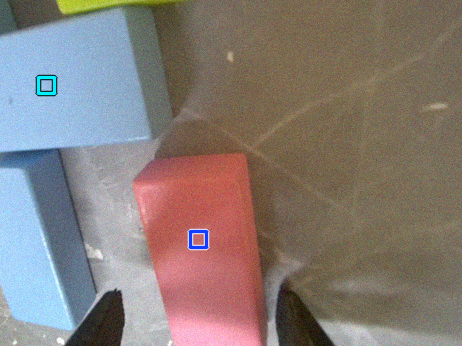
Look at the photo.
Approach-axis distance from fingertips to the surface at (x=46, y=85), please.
1.0cm.
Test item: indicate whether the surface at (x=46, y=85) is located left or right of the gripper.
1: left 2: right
1
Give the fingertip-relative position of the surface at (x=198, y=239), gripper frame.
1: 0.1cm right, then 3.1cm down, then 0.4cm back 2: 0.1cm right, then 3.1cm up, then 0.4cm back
2
